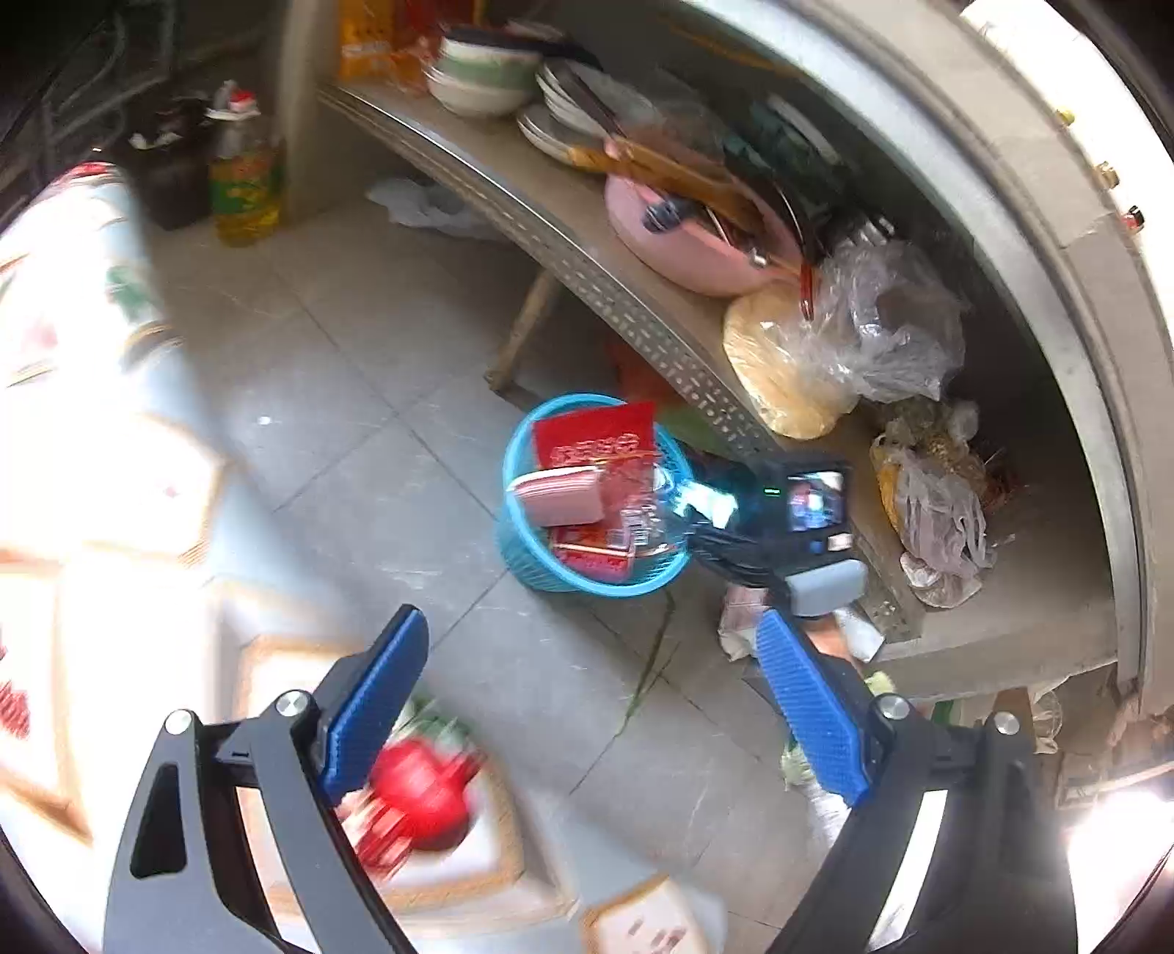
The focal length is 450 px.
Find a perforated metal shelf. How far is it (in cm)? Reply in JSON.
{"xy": [588, 271], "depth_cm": 44.9}
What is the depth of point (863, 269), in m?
0.309
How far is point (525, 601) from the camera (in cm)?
65.0
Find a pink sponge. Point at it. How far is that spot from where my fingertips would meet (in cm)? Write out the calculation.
Where the fingertips would meet: at (586, 612), depth ≈ 13.1 cm
Pink sponge: at (562, 495), depth ≈ 44.5 cm
Forward = object depth − fingertip depth = 44.5 − 13.1 = 31.4 cm
Right of the fingertips ≈ -2.4 cm
Down from the fingertips ≈ -3.4 cm
Distance = √(forward² + right² + down²) = √(31.4² + (-2.4)² + (-3.4)²) = 31.7 cm
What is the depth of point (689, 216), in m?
0.352
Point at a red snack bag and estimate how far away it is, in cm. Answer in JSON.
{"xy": [595, 437], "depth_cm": 48.2}
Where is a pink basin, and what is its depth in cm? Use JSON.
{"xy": [690, 242], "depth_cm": 39.0}
